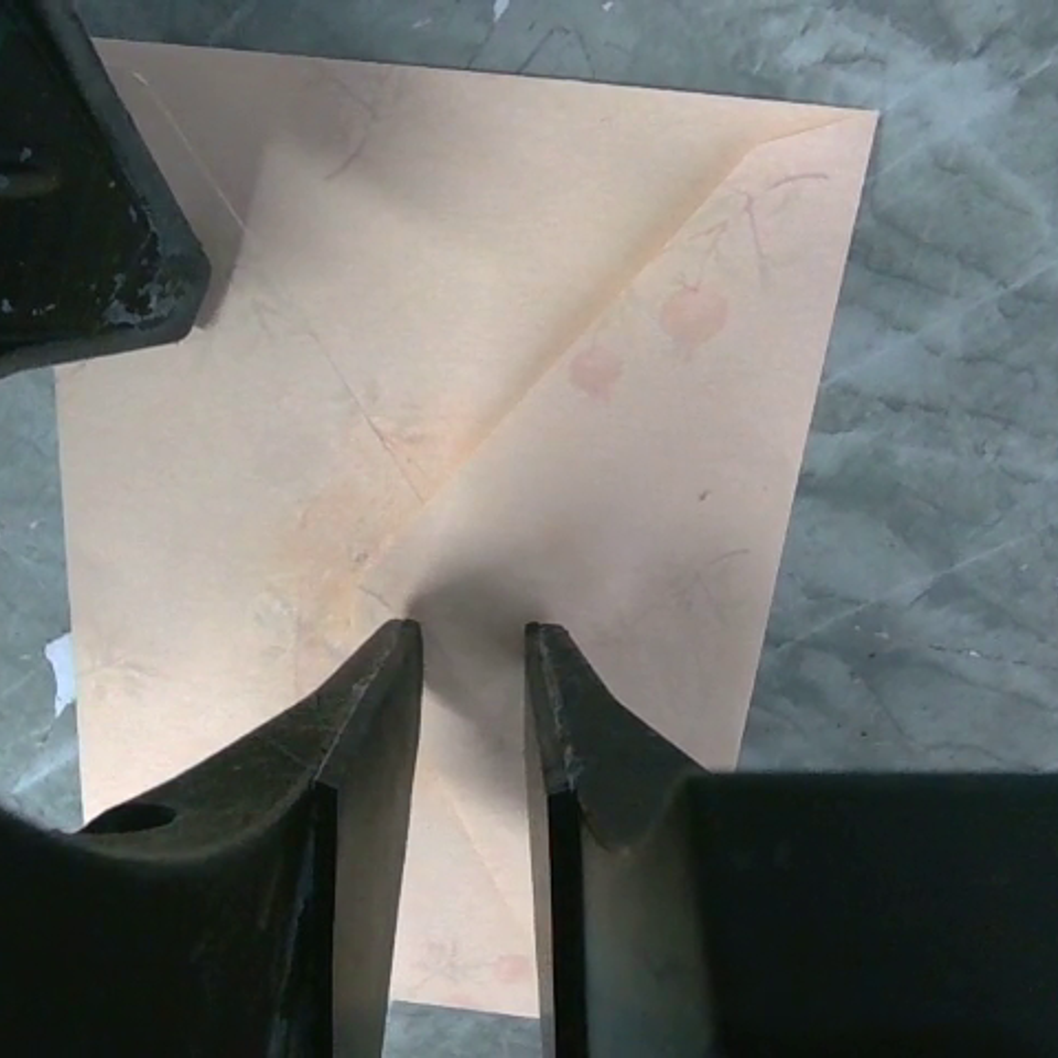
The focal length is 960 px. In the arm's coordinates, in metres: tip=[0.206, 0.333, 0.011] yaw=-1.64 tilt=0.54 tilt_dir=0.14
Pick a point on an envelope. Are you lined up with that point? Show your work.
Envelope: pixel (461, 430)
Spot straight below the gripper: (476, 633)
Offset right in the image ≈ -0.001 m
Offset up in the image ≈ 0.033 m
Image right, in the arm's axes = (cos(yaw), sin(yaw)) = (cos(-1.64), sin(-1.64)) = (-0.069, -0.998)
Image up, in the arm's axes = (-sin(yaw), cos(yaw)) = (0.998, -0.069)
Move = offset right × image right + offset up × image up = -0.001 × (-0.069, -0.998) + 0.033 × (0.998, -0.069) = (0.033, -0.001) m
New position = tip + move = (0.206, 0.333) + (0.033, -0.001) = (0.239, 0.332) m
Distance to move = √(0.033² + (-0.001)²) = 0.033 m
Lined up (within 0.02 m)? 0.033 ≥ 0.02, so no
